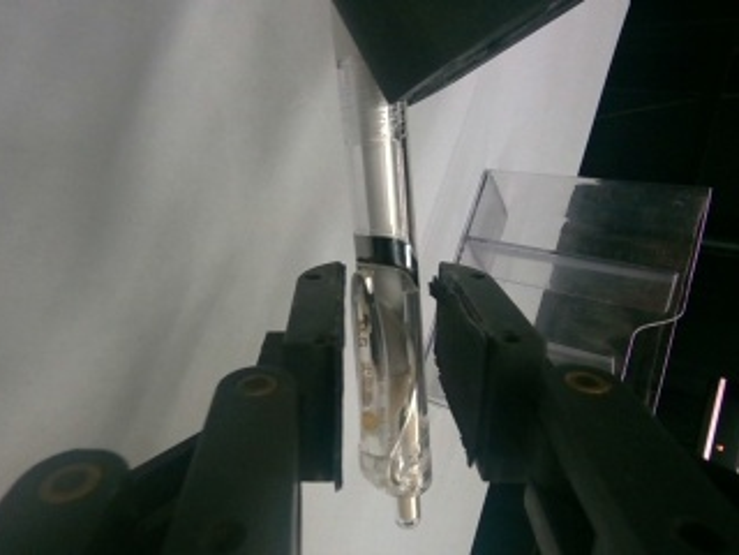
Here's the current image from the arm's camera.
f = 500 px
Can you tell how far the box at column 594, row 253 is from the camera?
about 0.232 m
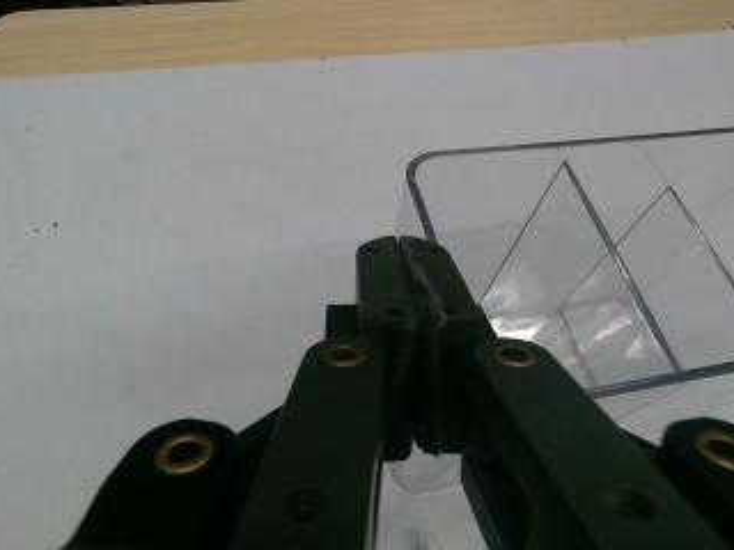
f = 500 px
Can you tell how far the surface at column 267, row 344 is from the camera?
about 0.199 m
